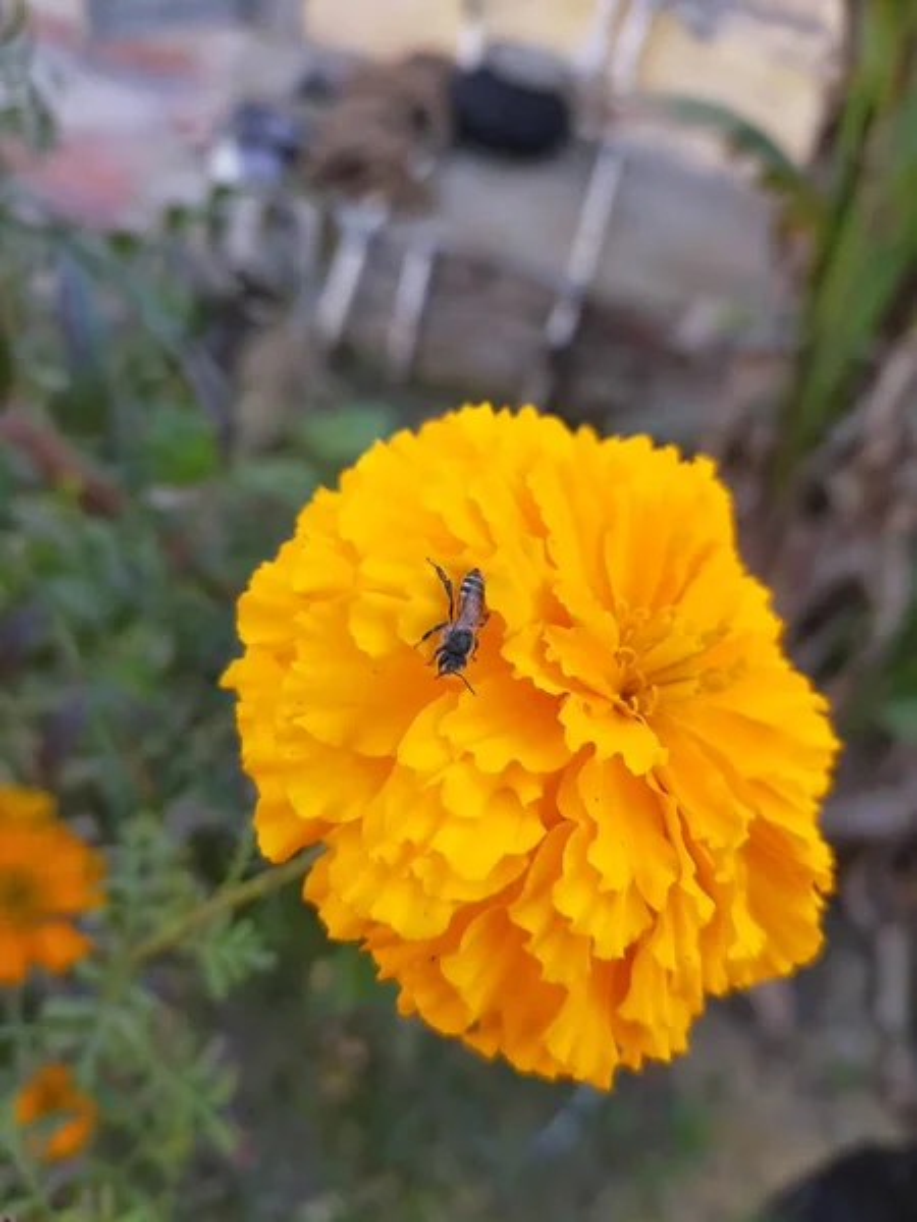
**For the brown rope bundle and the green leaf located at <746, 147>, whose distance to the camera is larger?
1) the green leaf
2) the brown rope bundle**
2

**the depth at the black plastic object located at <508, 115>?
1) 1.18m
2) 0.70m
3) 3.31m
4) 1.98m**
4

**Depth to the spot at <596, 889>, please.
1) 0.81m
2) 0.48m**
1

